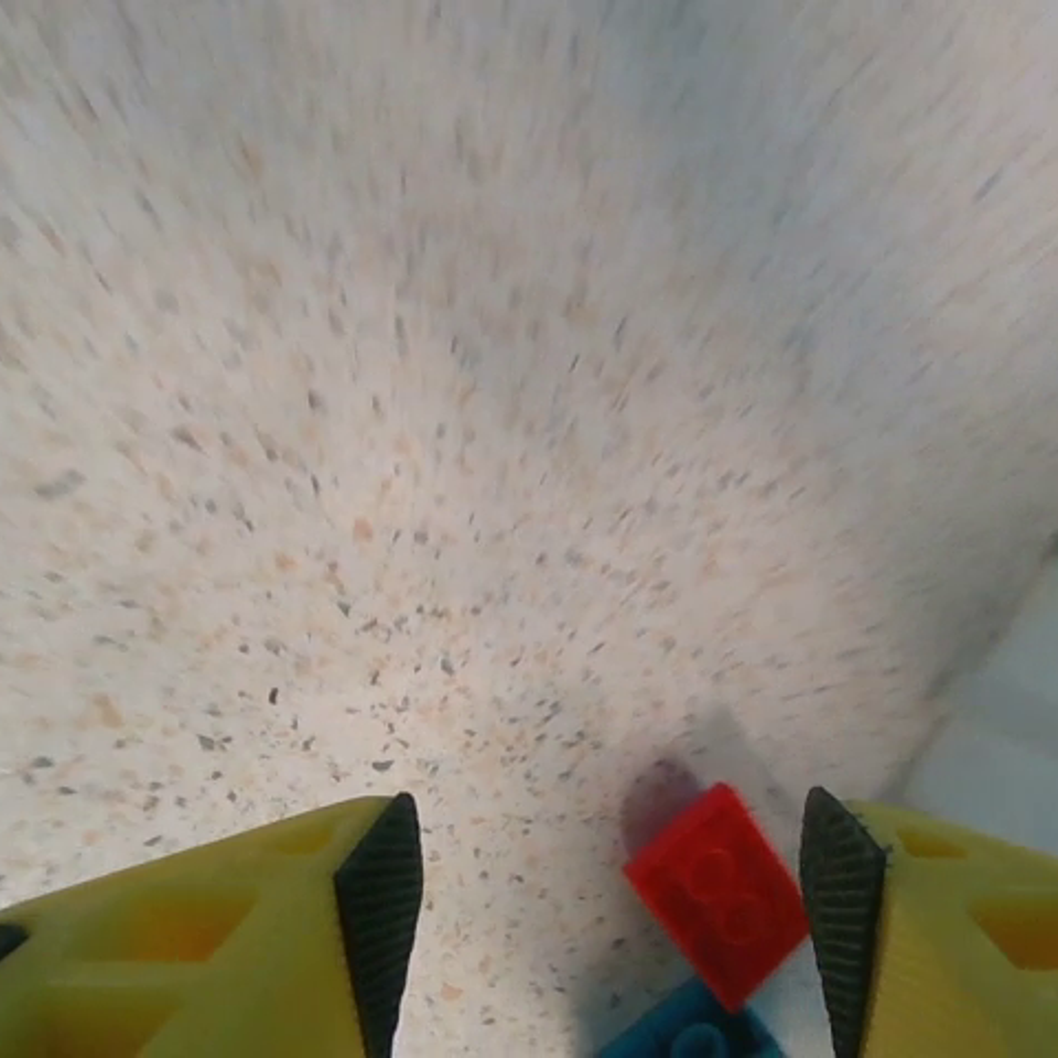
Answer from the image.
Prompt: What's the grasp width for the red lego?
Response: 3.1 cm

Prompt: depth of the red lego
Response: 20.0 cm

